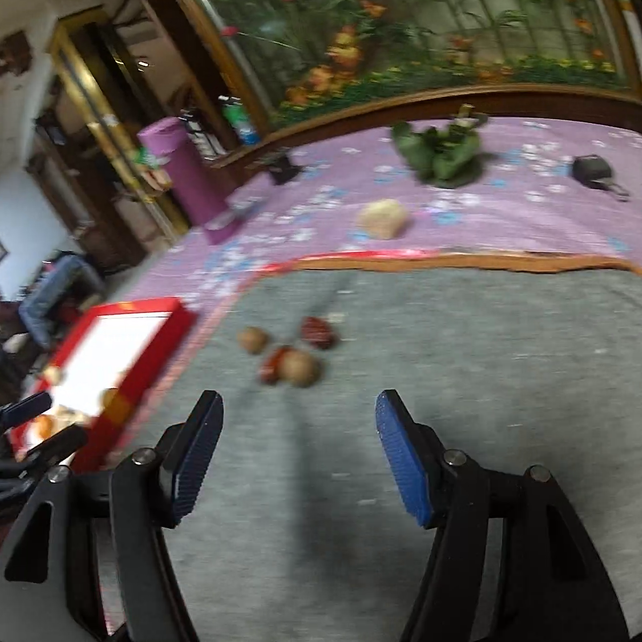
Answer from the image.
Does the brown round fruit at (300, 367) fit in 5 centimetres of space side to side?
Yep.
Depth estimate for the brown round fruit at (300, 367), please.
19.1 centimetres.
